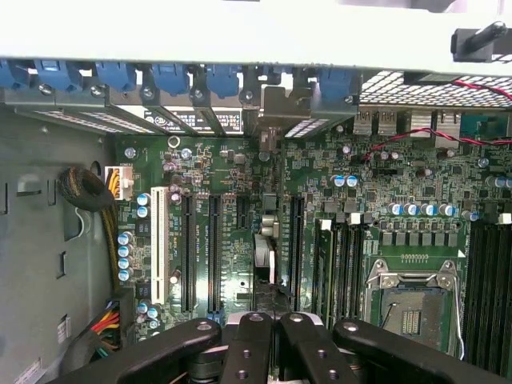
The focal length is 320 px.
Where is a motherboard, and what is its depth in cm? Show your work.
Location: (362, 230)
Edges: (119, 226), (473, 245)
Apparent size = √((473 - 119)² + (245 - 226)²) = 355 px
Physical size ≈ 27.7 cm
Distance from the camera = focal length · physical size / apparent size = 320 · 27.7 / 355 = 25.0 cm
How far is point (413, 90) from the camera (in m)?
0.17
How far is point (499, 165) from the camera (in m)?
0.24
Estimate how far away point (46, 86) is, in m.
0.12
